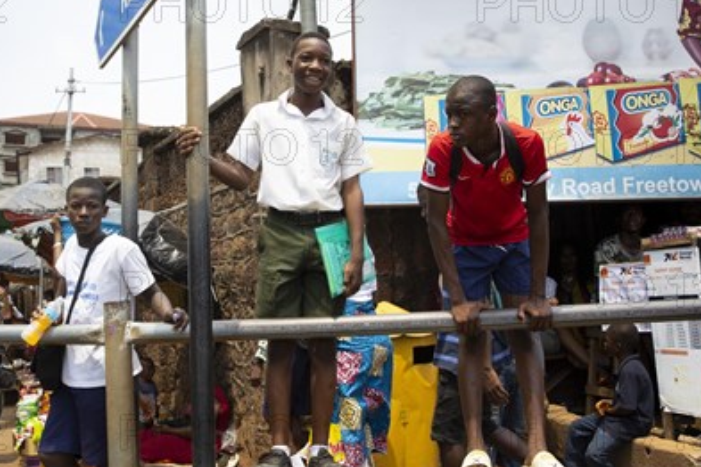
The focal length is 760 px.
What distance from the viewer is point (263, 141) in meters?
3.13

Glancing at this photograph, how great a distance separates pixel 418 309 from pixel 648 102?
257 centimetres

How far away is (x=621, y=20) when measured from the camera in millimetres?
6567

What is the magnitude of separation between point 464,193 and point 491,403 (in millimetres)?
1643

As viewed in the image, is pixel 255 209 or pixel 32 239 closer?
pixel 255 209

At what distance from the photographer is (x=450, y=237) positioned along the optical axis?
10.1 ft

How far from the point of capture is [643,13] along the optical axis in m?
6.59

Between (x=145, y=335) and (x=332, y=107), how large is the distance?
4.08 ft

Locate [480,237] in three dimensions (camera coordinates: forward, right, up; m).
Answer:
(3.09, 0.52, -0.02)

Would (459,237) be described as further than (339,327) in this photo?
Yes

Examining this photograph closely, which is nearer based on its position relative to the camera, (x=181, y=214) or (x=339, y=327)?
(x=339, y=327)

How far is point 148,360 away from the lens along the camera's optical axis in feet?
25.4

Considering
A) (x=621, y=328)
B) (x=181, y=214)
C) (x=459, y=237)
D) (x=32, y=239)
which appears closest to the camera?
(x=459, y=237)

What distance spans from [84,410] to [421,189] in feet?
5.80

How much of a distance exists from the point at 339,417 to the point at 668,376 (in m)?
2.55

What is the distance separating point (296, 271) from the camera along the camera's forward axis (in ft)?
9.71

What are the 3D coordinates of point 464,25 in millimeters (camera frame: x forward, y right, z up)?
(6567, 985, 1802)

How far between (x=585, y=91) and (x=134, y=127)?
4622 millimetres

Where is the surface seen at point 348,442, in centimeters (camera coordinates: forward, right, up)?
(359, -1, -97)

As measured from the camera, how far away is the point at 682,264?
202 inches

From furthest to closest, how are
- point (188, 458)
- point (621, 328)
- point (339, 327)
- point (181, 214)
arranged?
point (181, 214) > point (188, 458) > point (621, 328) > point (339, 327)

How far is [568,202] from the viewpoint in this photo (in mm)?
6312

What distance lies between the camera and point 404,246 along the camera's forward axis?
20.3 ft
